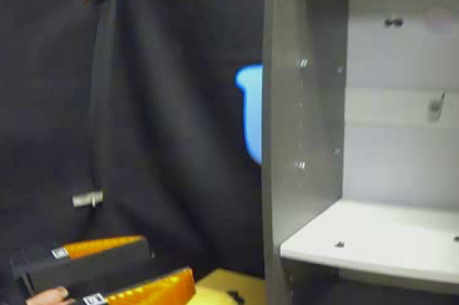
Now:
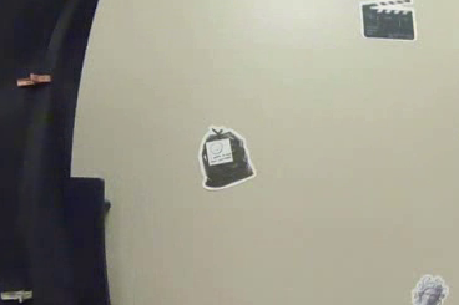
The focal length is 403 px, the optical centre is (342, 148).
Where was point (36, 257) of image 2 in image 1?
[110, 162]
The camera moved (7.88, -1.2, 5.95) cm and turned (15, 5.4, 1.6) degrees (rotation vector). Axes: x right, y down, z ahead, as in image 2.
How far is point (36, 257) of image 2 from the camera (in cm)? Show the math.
Match in image 1: (110, 162)
Lens distortion: too large to triangulate
Depth ≈ 80.5 cm
